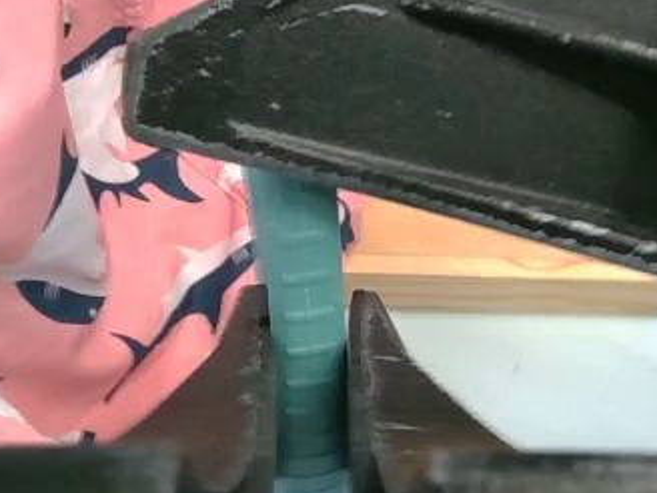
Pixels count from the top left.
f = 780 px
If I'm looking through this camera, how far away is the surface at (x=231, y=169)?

Close to 48.9cm.

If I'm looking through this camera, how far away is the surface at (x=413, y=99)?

Close to 9.7cm.

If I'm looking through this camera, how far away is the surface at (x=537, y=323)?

Close to 57.4cm.

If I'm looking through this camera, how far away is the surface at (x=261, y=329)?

Close to 12.0cm.

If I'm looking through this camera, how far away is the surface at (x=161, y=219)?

Close to 47.1cm.

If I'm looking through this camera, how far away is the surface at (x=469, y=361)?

Close to 55.7cm.

